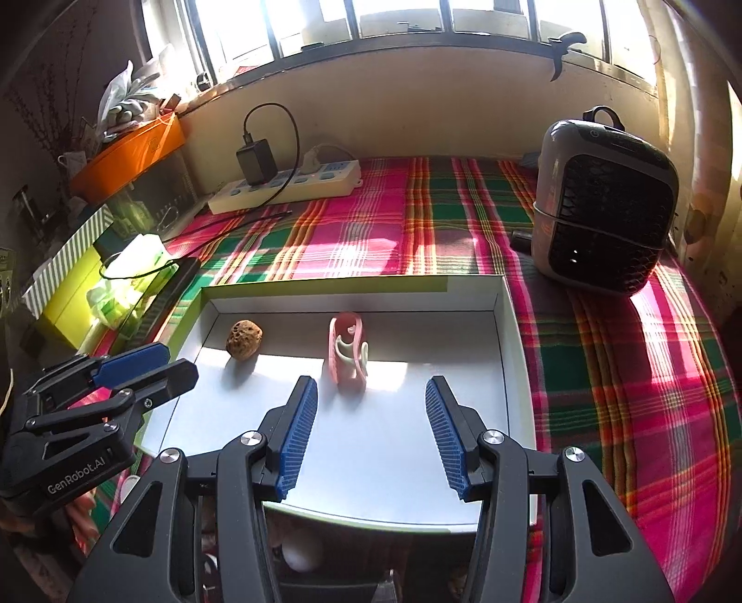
Is the walnut's pixel x-coordinate greater than half the image width?

No

When adding a border on one side to centre the walnut, which side is left without a border, left or right?

Right

